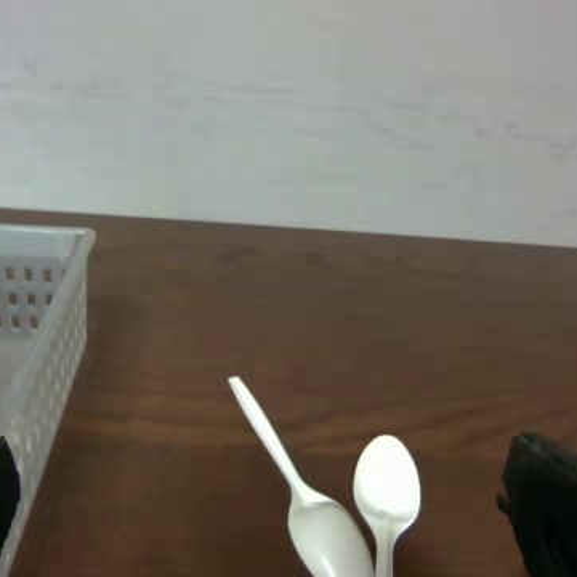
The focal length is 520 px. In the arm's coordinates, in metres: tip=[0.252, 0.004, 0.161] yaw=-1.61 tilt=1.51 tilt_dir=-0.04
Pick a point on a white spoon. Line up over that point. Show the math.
White spoon: at (388, 496)
Going straight down, the gripper lands: below the picture
Gap right in the picture: about 0.086 m
Gap up in the picture: about 0.132 m
Picture right, in the arm's axes = (cos(yaw), sin(yaw)) = (cos(-1.61), sin(-1.61)) = (-0.039, -0.999)
Picture up, in the arm's axes = (-sin(yaw), cos(yaw)) = (0.999, -0.039)
Move = gap right * picture right + gap up * picture up = 0.086 * (-0.039, -0.999) + 0.132 * (0.999, -0.039) = (0.129, -0.091) m
Goal = tip + move = (0.252, 0.004) + (0.129, -0.091) = (0.381, -0.087) m
Distance to move = sqrt(0.129^2 + (-0.091)^2) = 0.158 m
Already lined up (within 0.02 m)? 0.158 >= 0.02, so no
